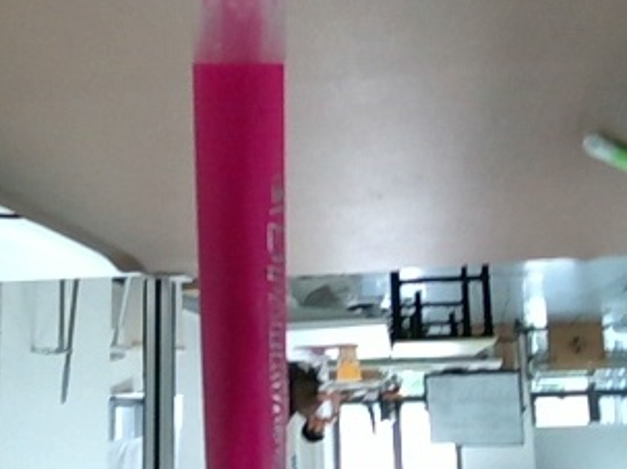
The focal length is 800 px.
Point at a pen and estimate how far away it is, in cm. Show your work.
Position in the image: (241, 263)
Edge pixels: (196, 209), (283, 208)
Size in the image = sqrt((283 - 196)^2 + (209 - 208)^2) = 87 px
Real size ≈ 1.4 cm
Depth = focal length * real size / size in the image = 800 * 1.4 / 87 = 12.9 cm
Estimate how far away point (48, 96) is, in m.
0.547
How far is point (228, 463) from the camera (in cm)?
14.0
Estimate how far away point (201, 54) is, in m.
0.127
